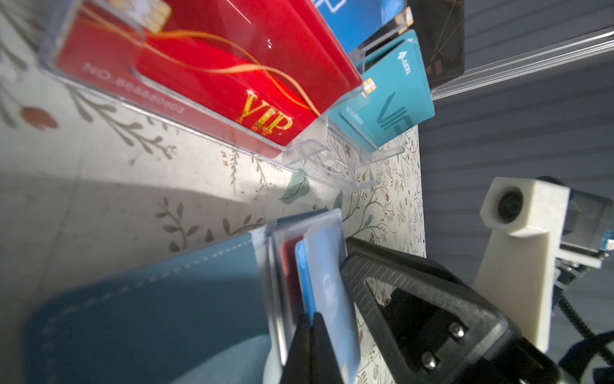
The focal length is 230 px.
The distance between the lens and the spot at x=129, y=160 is 3.0 in.
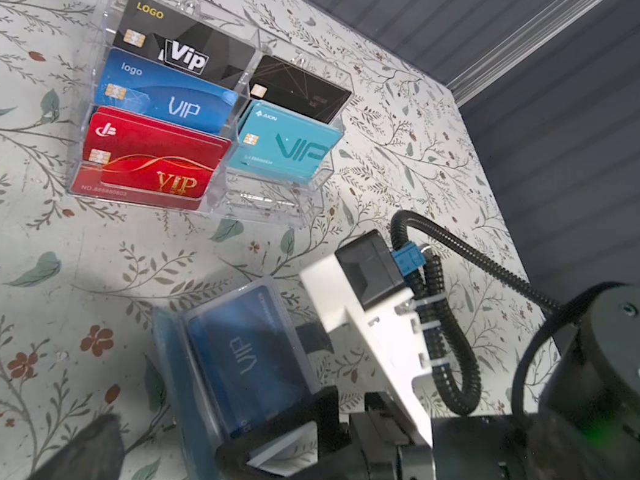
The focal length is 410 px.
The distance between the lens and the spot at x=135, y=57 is 9.5 in.
